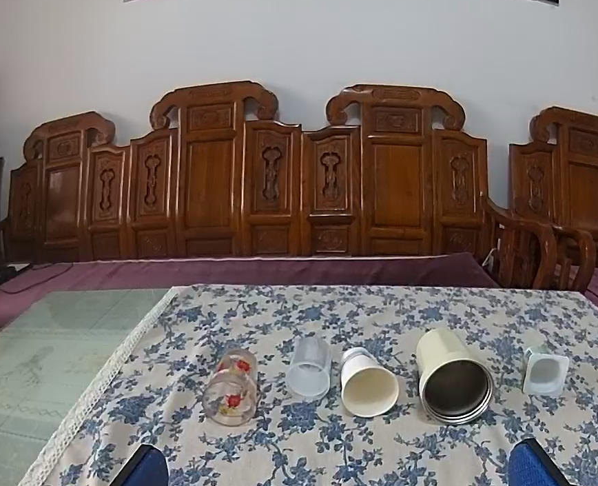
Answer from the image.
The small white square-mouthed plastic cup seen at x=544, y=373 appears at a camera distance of 0.5 m.
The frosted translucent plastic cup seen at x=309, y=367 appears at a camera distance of 0.5 m.
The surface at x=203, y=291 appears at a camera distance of 0.9 m.
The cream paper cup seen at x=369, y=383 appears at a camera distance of 0.5 m.
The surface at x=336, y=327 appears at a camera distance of 0.7 m.
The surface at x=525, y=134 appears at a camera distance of 1.5 m.
